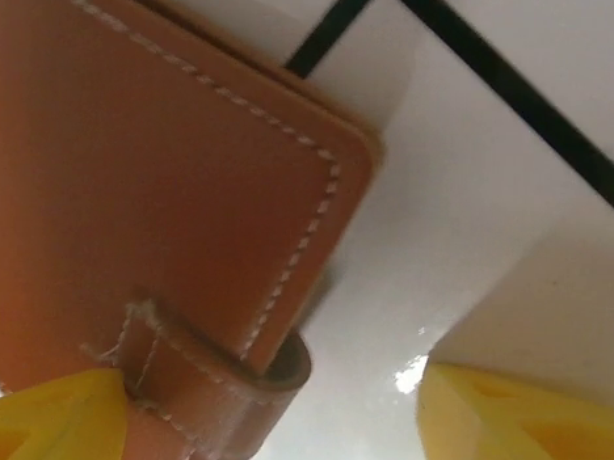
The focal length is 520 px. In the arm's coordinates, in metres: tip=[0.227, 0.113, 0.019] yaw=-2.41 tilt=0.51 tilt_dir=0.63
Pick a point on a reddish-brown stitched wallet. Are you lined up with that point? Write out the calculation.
Reddish-brown stitched wallet: pixel (142, 168)
Where the gripper would land: (272, 391)
Error right in the image ≈ -0.018 m
Error up in the image ≈ 0.043 m
Image right, in the arm's axes = (cos(yaw), sin(yaw)) = (cos(-2.41), sin(-2.41)) = (-0.744, -0.668)
Image up, in the arm's axes = (-sin(yaw), cos(yaw)) = (0.668, -0.744)
Move = error right × image right + error up × image up = -0.018 × (-0.744, -0.668) + 0.043 × (0.668, -0.744) = (0.042, -0.020) m
Target = tip + move = (0.227, 0.113) + (0.042, -0.020) = (0.269, 0.093) m
Distance to move = √(0.042² + (-0.020)²) = 0.047 m
Lined up (within 0.02 m)? 0.047 ≥ 0.02, so no
